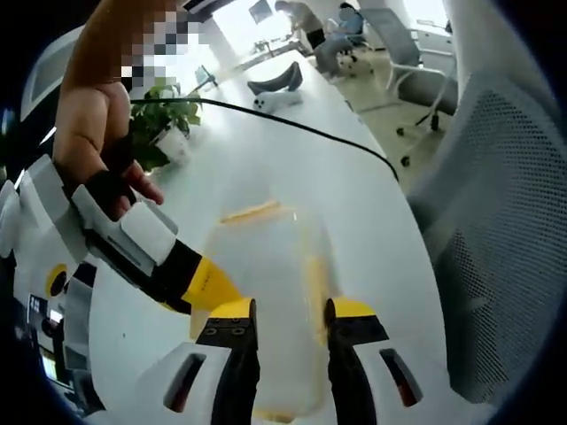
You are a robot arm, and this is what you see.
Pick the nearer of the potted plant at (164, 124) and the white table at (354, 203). the white table
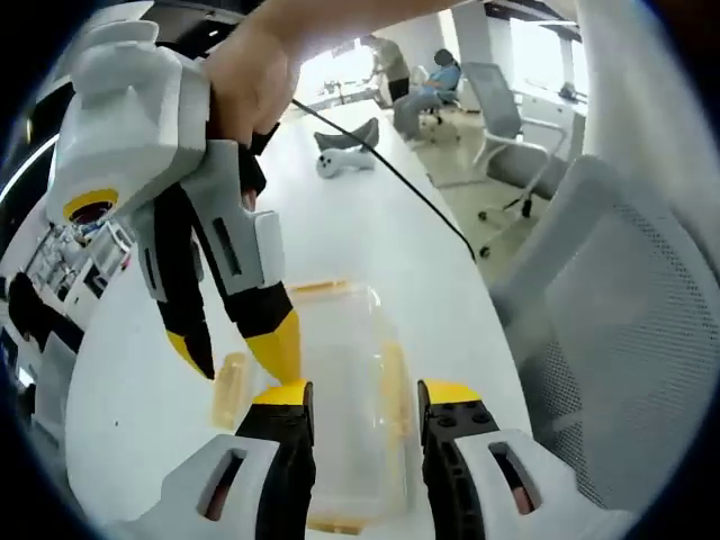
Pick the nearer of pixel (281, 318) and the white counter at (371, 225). pixel (281, 318)
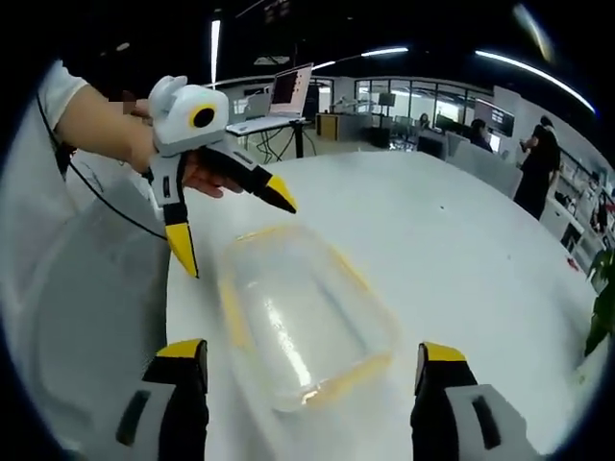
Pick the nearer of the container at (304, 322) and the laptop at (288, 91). the container
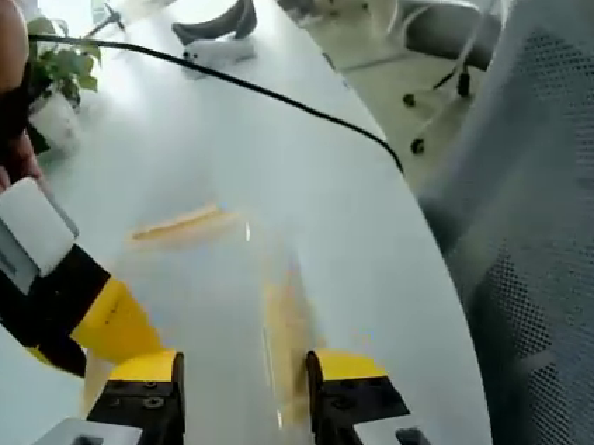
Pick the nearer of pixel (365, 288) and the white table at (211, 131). pixel (365, 288)
